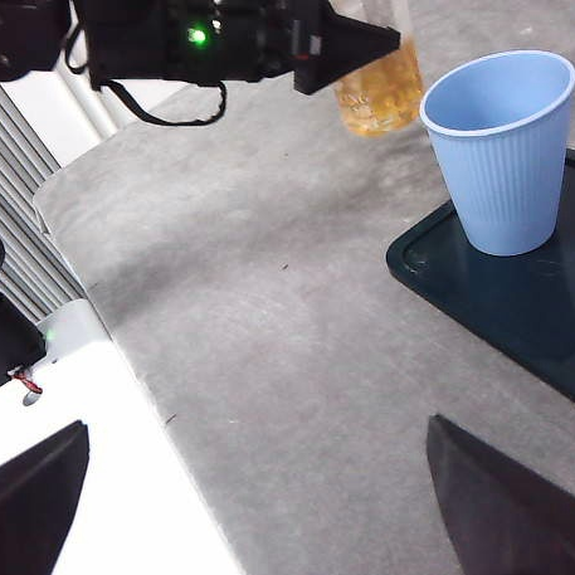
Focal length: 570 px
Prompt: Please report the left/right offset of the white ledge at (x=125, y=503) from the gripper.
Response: About 0.086 m to the left, I think.

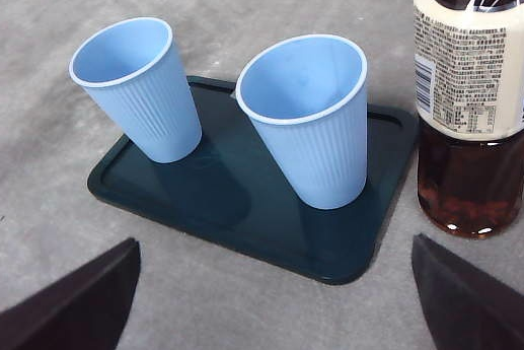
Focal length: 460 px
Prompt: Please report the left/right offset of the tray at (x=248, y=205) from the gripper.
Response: About 0.021 m to the left, I think.

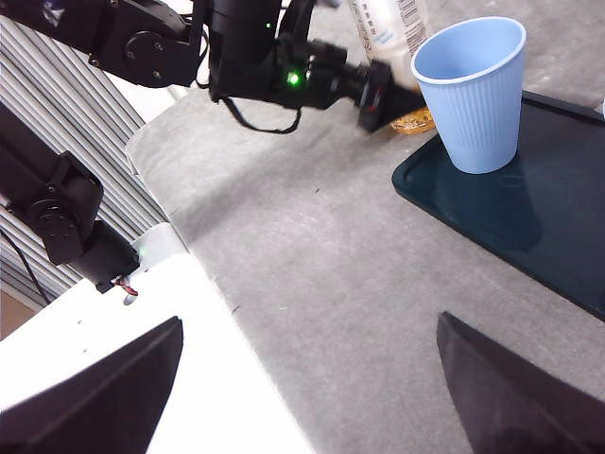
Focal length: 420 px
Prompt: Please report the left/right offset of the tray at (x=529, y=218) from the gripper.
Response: About 0.166 m to the right, I think.

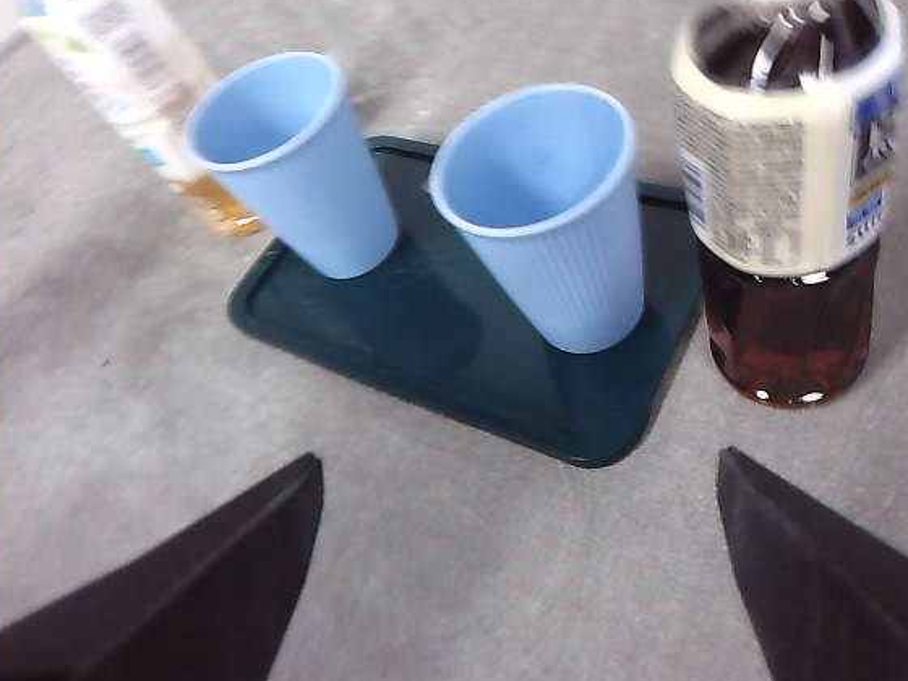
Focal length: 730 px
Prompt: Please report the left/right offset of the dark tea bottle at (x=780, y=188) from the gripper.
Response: About 0.074 m to the right, I think.

